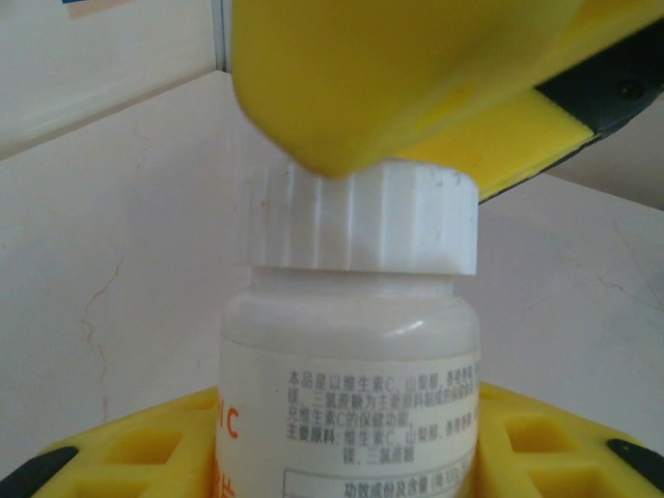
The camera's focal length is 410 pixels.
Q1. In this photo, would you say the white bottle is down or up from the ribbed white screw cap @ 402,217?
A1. down

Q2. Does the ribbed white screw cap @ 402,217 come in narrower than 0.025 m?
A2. yes

